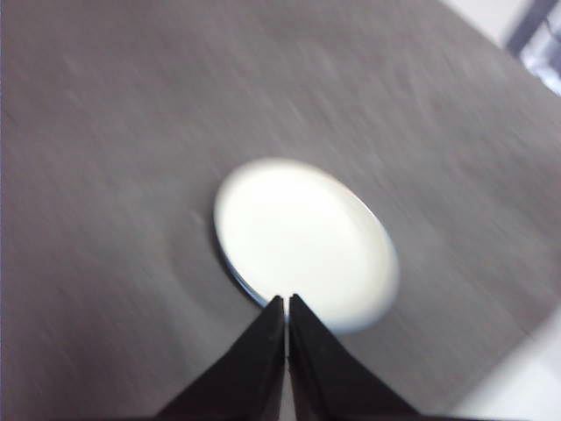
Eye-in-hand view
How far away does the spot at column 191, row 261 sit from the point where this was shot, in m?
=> Roughly 0.423 m.
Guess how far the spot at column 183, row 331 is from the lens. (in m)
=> Close to 0.374 m.
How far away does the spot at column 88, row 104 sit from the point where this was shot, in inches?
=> It's about 21.0 in away.
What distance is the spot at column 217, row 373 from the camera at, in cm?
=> I'd say 8.0 cm.
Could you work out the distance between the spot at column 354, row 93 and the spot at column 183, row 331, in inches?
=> Roughly 20.4 in in a straight line.
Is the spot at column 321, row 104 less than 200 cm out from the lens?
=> Yes.
